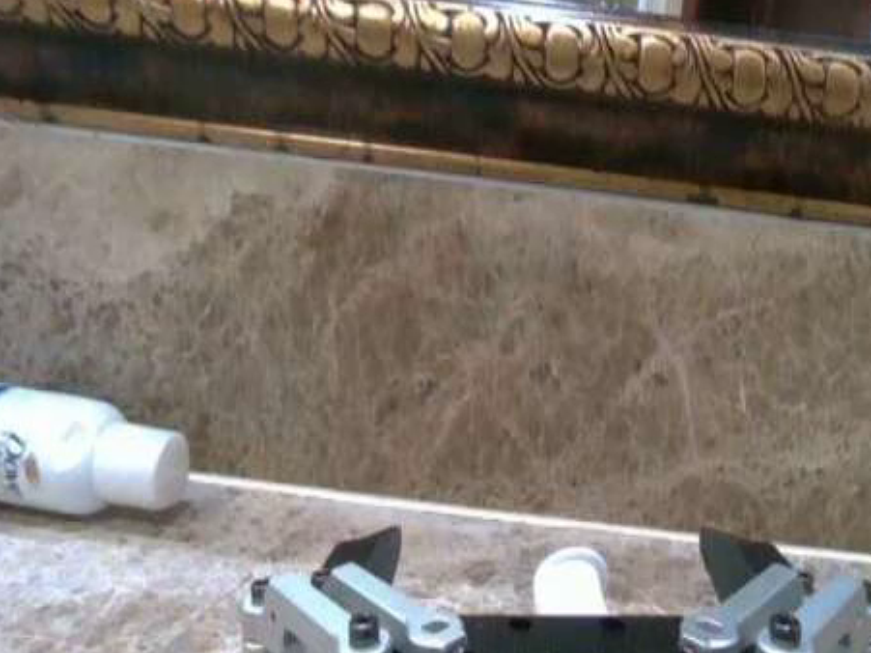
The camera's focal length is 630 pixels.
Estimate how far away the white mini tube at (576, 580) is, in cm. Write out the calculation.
Physical span ≈ 2.5 cm
Edges: (533, 580), (605, 580)
Span in the image = 605 − 533 = 72 px
Distance = focal length × physical span ÷ span in the image = 630 × 2.5 ÷ 72 = 21.9 cm
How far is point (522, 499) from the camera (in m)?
0.307
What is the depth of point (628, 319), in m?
0.290
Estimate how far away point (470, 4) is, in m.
0.258
